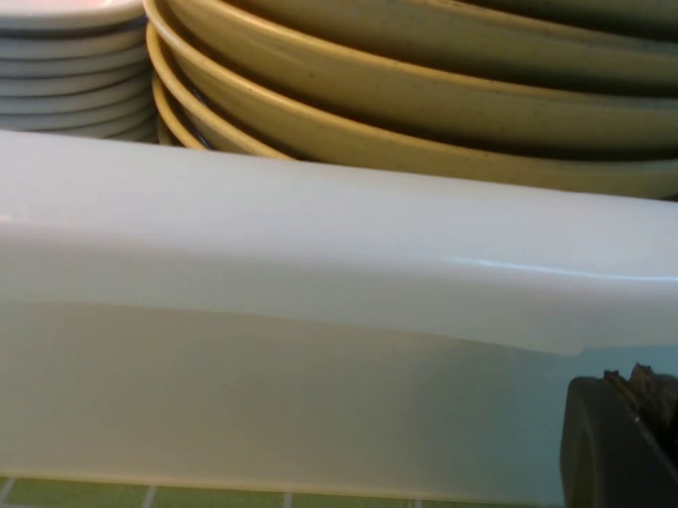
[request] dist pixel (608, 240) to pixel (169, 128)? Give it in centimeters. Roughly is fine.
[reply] 15
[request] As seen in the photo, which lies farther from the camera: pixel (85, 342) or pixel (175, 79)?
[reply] pixel (175, 79)
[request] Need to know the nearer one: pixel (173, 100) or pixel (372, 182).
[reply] pixel (372, 182)
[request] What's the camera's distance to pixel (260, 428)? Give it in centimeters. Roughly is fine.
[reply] 17
